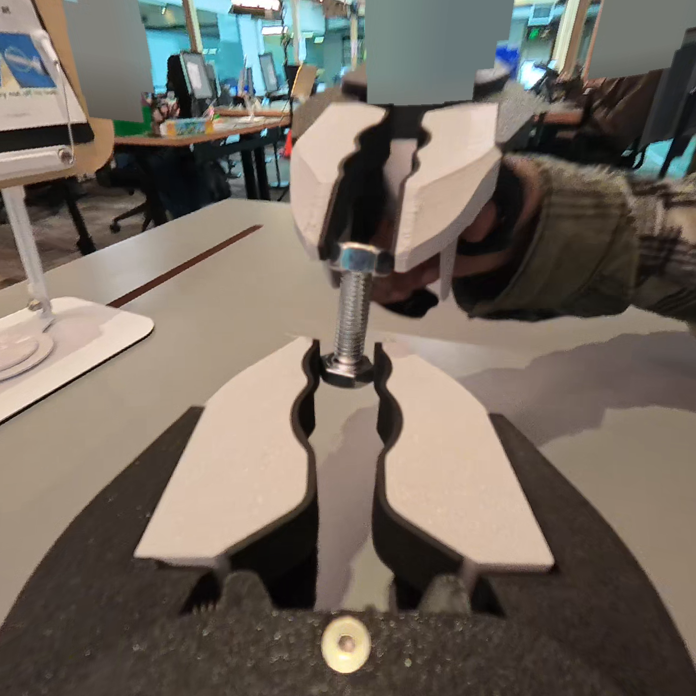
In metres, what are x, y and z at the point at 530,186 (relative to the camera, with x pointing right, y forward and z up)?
(0.094, 0.208, 0.082)

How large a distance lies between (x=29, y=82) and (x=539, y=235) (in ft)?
1.287

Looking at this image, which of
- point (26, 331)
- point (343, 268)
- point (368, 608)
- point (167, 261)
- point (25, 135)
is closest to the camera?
point (343, 268)

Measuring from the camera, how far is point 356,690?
43mm

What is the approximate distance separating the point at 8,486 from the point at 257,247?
44.8 centimetres

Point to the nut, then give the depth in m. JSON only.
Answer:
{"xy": [346, 368], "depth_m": 0.130}

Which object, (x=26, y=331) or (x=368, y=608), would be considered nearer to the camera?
(x=368, y=608)

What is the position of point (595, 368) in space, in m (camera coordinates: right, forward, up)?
(0.212, 0.338, -0.019)

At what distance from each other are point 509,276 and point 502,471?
0.179 m

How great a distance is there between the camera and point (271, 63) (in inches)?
153.76

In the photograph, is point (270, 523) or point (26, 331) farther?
point (26, 331)

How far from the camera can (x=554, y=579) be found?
0.194ft

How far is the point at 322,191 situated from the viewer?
0.119m

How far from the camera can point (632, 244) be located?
0.222 meters

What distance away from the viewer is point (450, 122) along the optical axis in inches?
5.80

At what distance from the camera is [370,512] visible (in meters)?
0.224

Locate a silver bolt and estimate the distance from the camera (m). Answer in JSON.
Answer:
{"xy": [351, 317], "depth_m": 0.124}

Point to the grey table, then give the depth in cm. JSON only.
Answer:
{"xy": [159, 378], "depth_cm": 33.7}

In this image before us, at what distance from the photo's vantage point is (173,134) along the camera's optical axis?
223.0 cm

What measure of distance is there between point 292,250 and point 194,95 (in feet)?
10.770
